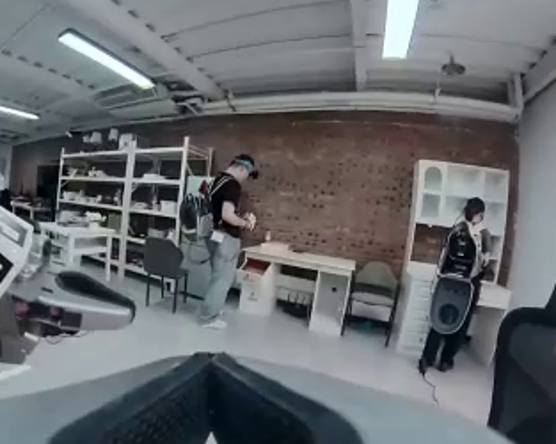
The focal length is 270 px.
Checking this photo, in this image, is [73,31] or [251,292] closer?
[73,31]

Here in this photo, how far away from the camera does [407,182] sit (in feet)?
10.035

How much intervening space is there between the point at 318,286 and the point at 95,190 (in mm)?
4034

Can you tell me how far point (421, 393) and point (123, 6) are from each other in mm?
4013

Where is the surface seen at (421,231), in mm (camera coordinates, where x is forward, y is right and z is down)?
(3000, 1638, 109)

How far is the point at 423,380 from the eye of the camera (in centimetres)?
199.9

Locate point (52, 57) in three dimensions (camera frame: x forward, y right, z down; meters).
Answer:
(2.249, -2.679, -2.111)

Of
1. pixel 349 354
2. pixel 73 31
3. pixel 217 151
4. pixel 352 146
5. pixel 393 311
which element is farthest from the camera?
pixel 217 151

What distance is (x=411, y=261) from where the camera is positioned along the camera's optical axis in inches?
116.31

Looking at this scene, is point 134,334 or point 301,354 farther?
point 301,354

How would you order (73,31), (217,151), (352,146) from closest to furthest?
(73,31) < (352,146) < (217,151)

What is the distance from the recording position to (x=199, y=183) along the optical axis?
10.110 ft

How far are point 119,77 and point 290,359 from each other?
400.0 cm

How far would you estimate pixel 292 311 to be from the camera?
3282 mm

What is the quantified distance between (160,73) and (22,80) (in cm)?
246.3

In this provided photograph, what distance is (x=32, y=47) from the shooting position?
6.369ft

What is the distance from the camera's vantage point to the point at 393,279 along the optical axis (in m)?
2.938

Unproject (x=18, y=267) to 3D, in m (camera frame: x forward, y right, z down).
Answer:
(0.155, -0.211, 0.039)

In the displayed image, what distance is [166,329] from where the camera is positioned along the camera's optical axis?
223.2 centimetres

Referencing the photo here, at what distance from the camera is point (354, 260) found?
3234 mm

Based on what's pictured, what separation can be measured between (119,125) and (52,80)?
150.2cm

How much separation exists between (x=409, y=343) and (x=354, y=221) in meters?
1.450

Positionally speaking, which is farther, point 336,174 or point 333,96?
point 336,174
